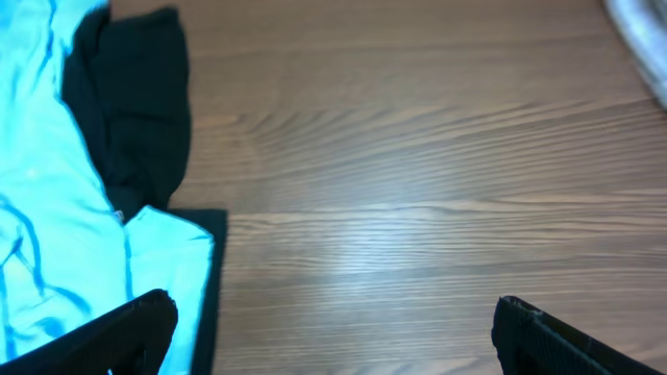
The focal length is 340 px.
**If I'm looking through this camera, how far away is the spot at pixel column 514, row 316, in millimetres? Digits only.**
86

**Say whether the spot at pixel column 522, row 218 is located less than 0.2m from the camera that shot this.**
No.

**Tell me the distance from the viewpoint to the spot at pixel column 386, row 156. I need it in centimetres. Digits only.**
39.9

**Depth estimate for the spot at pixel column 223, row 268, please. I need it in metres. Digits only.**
0.357

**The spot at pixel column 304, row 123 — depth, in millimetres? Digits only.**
406

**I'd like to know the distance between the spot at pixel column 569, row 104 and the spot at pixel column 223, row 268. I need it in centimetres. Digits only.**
46.4

